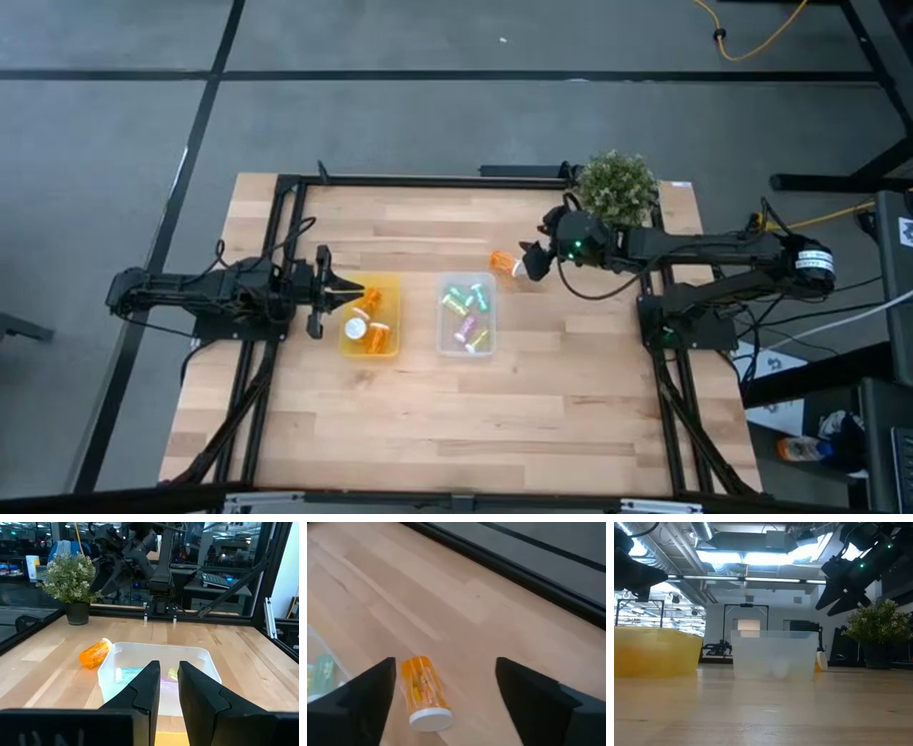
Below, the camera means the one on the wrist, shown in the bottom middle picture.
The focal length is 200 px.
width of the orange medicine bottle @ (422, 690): 3.9 cm
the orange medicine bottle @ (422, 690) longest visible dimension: 8.4 cm
